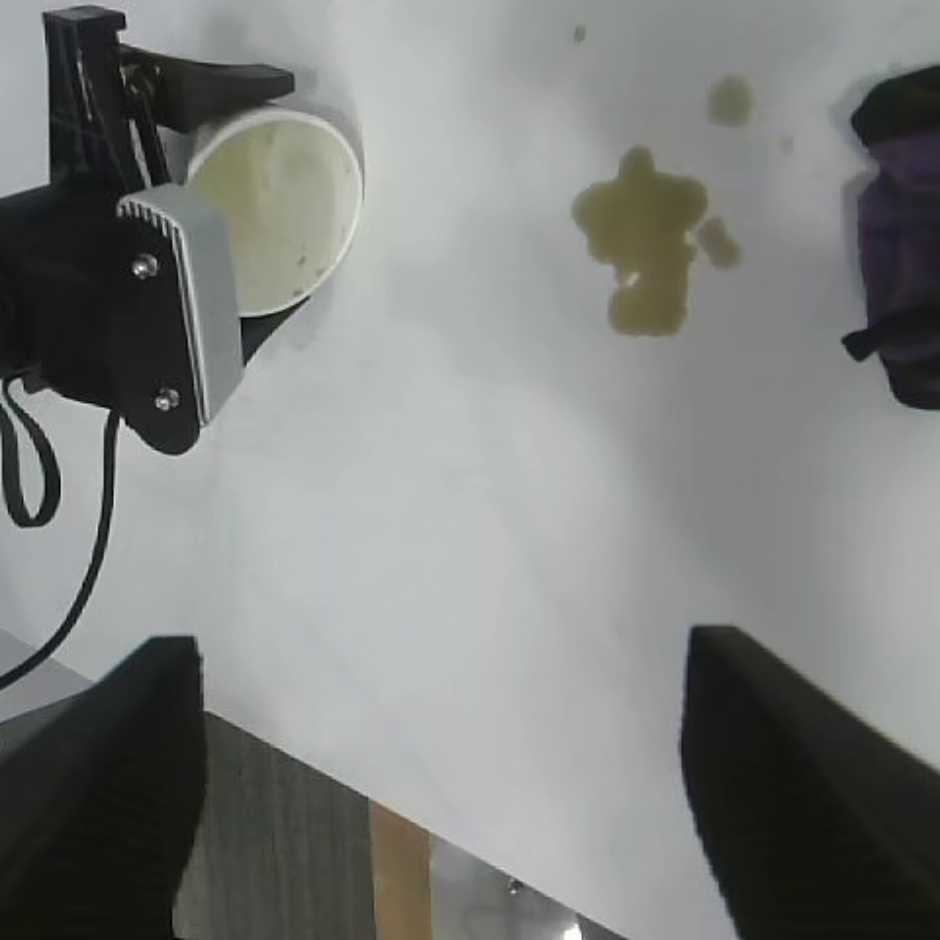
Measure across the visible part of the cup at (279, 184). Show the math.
Real size ≈ 7.8 cm
Opposite edges: (255, 111), (315, 291)
Size in pixels = √((315 − 255)² + (291 − 111)²) = 190 px
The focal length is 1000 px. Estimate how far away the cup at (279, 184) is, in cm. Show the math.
Depth = focal length × real size / size in pixels = 1000 × 7.8 / 190 = 41.1 cm
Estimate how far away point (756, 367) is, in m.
0.318
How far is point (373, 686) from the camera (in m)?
0.462
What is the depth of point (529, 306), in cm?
37.3
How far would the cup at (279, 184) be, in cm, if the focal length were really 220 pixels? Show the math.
Depth = focal length × real size / size in pixels = 220 × 7.8 / 190 = 9.0 cm
